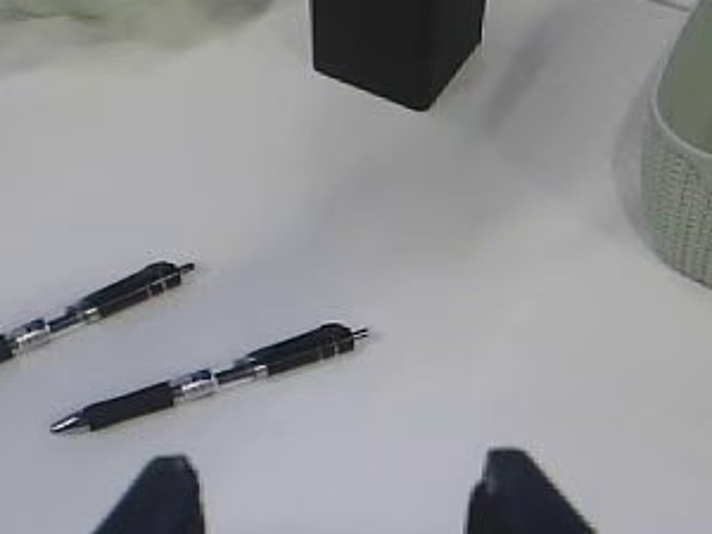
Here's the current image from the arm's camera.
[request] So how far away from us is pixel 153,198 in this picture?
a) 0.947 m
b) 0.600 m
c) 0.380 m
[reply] b)
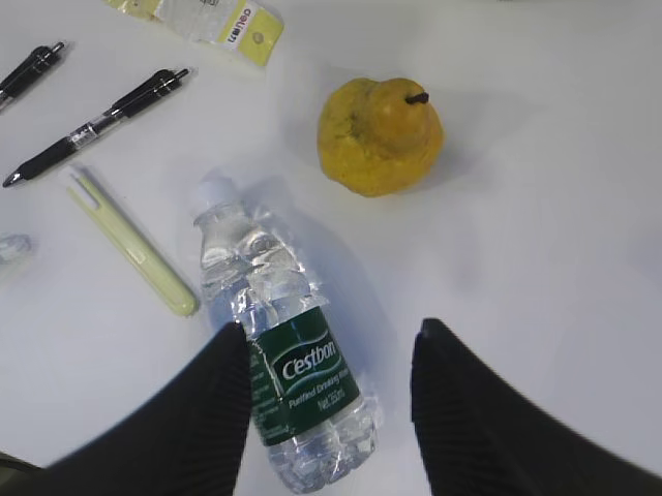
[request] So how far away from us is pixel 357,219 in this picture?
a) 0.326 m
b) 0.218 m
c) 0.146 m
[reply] a)
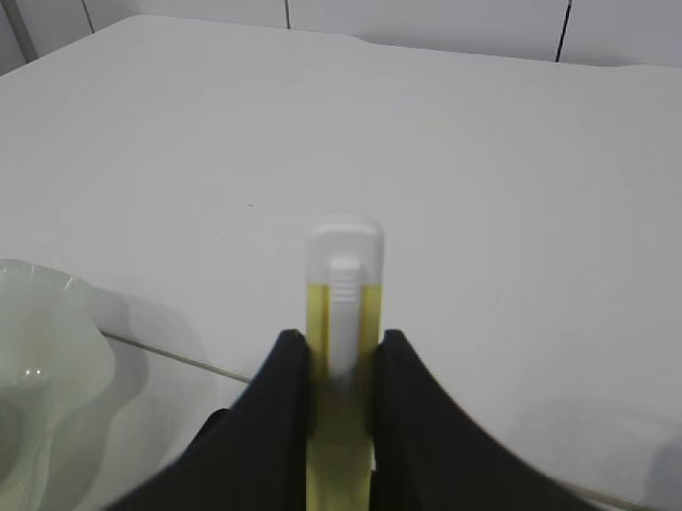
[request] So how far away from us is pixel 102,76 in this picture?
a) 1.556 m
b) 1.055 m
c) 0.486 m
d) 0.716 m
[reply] d)
